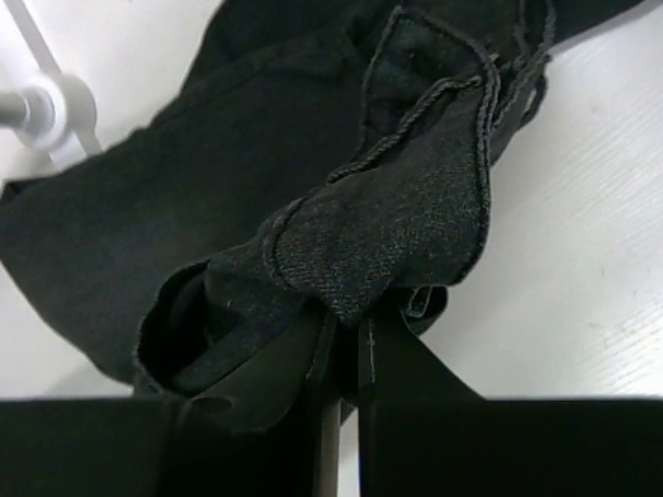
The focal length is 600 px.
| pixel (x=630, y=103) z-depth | 335mm. |
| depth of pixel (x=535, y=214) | 362mm. |
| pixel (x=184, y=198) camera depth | 393mm. |
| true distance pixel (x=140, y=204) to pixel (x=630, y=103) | 313mm. |
